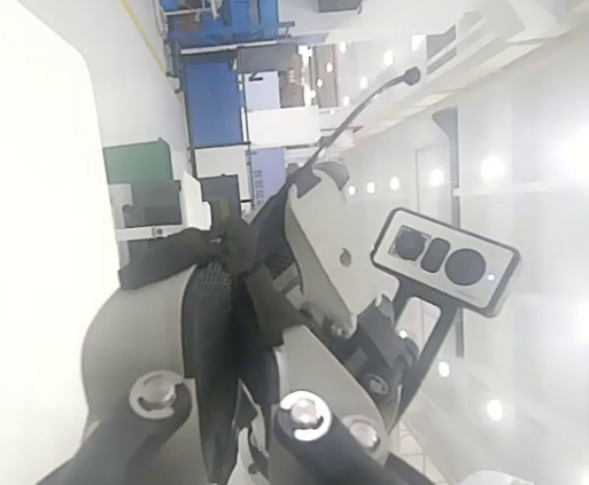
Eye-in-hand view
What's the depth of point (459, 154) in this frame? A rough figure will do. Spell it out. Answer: Six hundred forty-one centimetres
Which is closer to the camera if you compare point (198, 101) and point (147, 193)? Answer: Point (147, 193)
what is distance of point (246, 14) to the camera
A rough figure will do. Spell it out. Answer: Five hundred fifty-eight centimetres
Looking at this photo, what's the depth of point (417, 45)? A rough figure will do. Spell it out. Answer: Six hundred forty-seven centimetres
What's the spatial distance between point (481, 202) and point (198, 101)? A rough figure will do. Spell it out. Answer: Three hundred forty-seven centimetres
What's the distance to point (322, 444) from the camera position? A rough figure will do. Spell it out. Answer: Nine centimetres
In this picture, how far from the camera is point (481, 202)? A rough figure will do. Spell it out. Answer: Six hundred five centimetres
